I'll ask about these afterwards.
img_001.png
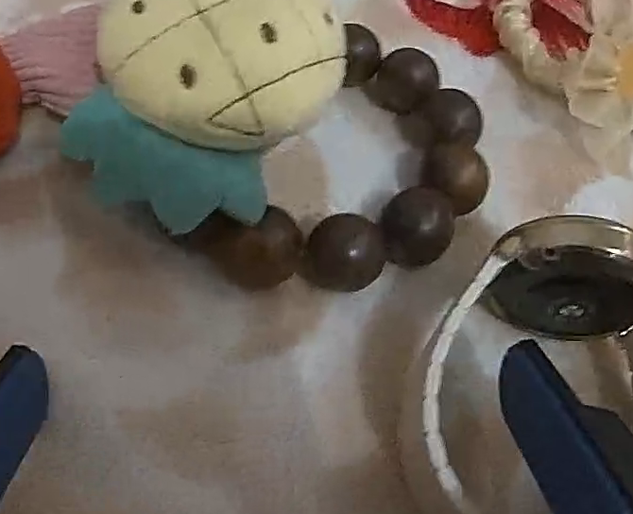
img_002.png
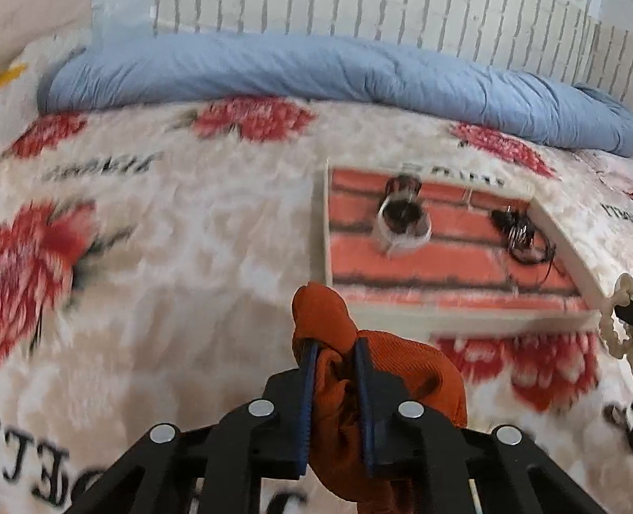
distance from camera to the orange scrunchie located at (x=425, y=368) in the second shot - 102mm
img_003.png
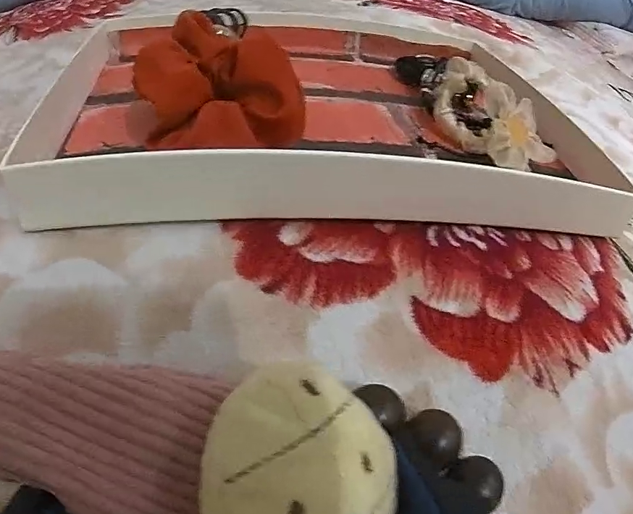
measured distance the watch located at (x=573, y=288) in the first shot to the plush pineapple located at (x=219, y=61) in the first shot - 92mm
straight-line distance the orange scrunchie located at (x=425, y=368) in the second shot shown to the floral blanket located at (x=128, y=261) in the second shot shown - 290mm
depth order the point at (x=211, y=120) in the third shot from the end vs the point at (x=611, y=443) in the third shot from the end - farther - the point at (x=211, y=120) in the third shot from the end
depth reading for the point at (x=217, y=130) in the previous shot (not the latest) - 534mm
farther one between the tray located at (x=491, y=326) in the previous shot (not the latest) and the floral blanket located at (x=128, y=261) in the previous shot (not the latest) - the floral blanket
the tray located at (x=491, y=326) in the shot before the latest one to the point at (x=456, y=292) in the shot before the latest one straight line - 56mm
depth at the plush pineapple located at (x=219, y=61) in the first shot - 118mm
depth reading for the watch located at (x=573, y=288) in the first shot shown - 122mm
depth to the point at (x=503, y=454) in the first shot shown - 121mm
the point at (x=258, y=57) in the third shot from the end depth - 119mm
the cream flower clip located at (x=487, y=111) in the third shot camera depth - 260mm
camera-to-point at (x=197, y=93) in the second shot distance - 656mm
